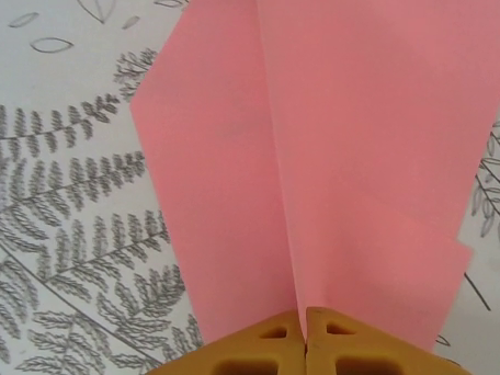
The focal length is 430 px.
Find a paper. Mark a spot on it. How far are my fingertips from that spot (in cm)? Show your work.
Where the fingertips would meet: at (306, 332), depth ≈ 9.4 cm
Paper: at (300, 109), depth ≈ 12.0 cm
Ahead = object depth − fingertip depth = 12.0 − 9.4 = 2.6 cm
Right of the fingertips ≈ -0.1 cm
Down from the fingertips ≈ -5.2 cm
Distance = √(ahead² + right² + down²) = √(2.6² + (-0.1)² + (-5.2)²) = 5.8 cm
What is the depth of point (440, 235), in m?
0.112
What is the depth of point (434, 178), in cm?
11.5
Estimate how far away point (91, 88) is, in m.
0.126
